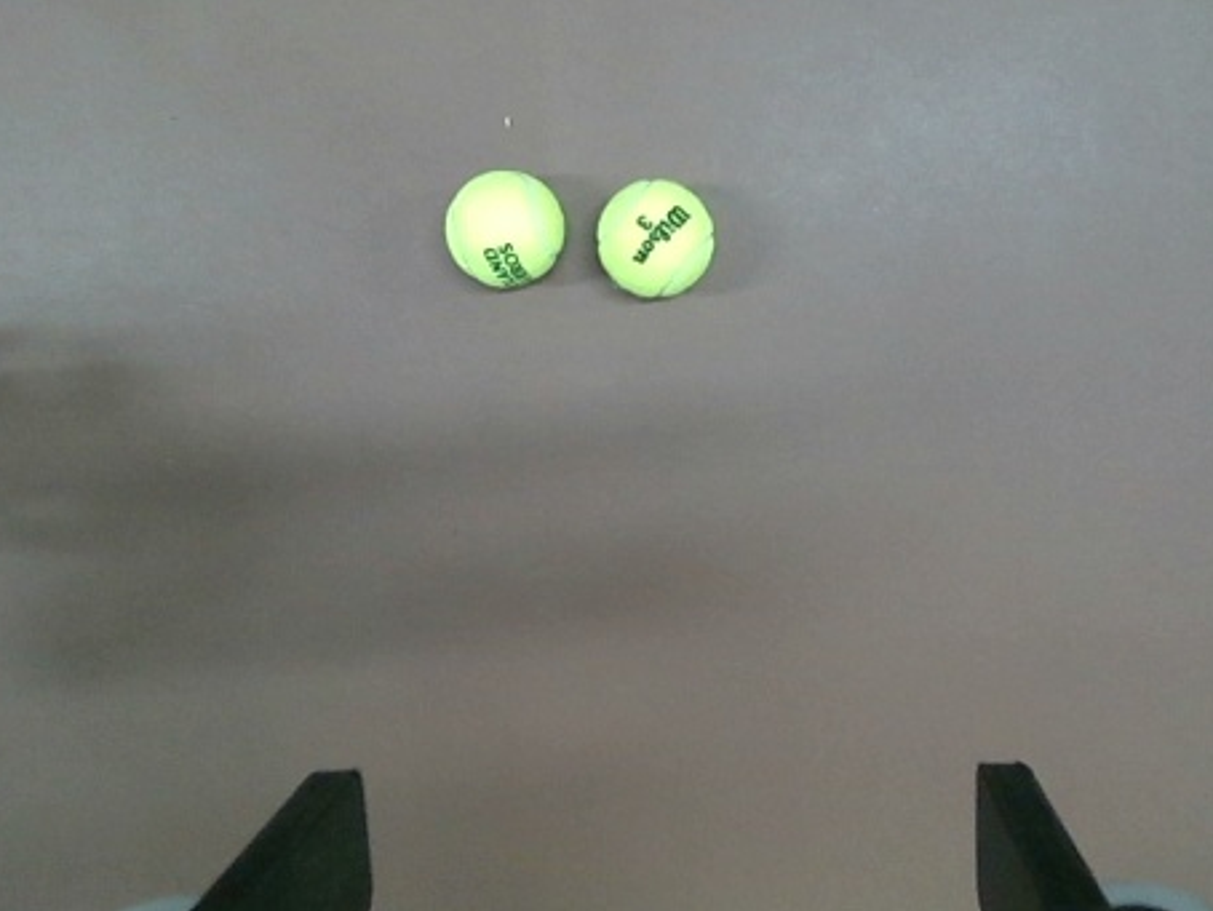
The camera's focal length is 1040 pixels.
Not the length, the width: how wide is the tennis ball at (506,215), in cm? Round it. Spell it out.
Seven centimetres
